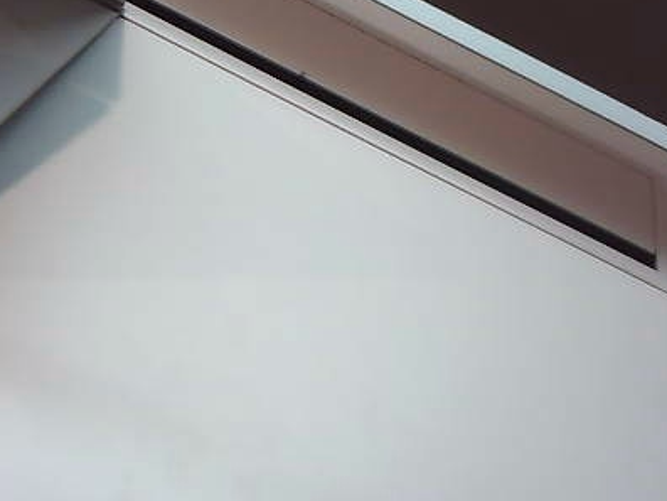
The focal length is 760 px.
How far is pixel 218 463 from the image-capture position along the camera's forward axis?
0.298m

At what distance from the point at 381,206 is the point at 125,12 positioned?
0.188m

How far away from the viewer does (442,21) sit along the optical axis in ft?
1.816

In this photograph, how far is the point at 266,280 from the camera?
1.193 feet

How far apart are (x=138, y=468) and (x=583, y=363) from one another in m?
0.245

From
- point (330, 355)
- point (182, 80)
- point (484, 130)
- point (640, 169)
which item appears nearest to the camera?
point (330, 355)

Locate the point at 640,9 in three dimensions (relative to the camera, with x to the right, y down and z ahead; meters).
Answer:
(0.195, -0.153, 0.511)

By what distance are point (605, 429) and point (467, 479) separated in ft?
0.306

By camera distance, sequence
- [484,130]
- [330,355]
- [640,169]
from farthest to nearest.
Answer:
[640,169]
[484,130]
[330,355]

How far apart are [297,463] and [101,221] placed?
0.140 m

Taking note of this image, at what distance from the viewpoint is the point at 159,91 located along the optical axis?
0.413 meters

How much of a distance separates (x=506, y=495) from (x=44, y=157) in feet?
0.856

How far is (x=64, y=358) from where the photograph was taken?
0.977 feet

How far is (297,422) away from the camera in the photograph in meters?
0.324

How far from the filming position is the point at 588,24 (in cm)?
52.7

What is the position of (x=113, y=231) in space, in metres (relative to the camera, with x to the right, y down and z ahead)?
(-0.101, -0.009, 0.344)

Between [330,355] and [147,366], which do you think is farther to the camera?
[330,355]

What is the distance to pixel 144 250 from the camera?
0.345m

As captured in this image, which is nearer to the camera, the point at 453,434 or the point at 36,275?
the point at 36,275

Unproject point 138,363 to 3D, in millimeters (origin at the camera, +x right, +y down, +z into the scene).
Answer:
(-80, 47, 310)

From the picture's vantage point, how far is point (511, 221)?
0.467 meters

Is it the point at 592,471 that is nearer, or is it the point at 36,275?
the point at 36,275

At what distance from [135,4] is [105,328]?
0.227 m
